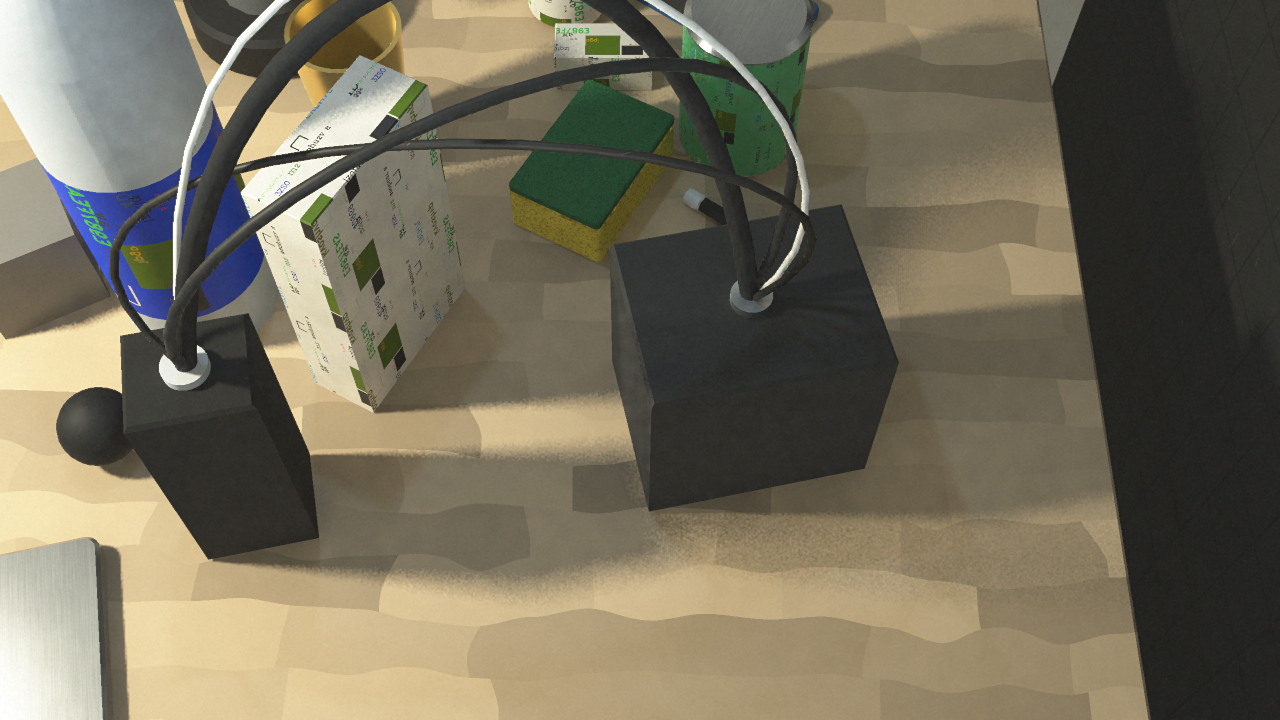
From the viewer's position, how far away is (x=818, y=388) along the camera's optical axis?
0.678 metres

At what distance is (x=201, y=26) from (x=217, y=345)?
13.36 inches

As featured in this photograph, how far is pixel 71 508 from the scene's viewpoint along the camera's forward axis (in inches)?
29.92

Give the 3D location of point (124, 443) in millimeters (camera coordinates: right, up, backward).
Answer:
(-276, -45, -752)

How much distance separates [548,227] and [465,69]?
0.151 metres

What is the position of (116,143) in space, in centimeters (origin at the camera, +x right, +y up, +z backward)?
(-24.1, 10.0, -64.8)

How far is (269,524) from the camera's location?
0.724 metres

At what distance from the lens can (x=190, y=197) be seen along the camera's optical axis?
2.301 feet

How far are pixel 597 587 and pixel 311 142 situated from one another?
270mm

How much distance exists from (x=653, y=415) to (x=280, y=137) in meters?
0.367

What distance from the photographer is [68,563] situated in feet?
2.398

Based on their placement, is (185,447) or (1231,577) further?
(1231,577)

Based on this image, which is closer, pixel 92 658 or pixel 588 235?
pixel 92 658

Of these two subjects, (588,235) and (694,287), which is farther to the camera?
(588,235)

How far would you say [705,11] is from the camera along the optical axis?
31.44 inches

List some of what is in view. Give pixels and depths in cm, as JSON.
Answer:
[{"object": "can", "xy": [768, 56], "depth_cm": 78.4}, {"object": "box", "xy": [362, 237], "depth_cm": 68.6}]

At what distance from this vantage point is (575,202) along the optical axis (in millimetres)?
817

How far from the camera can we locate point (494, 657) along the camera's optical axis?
0.719 meters
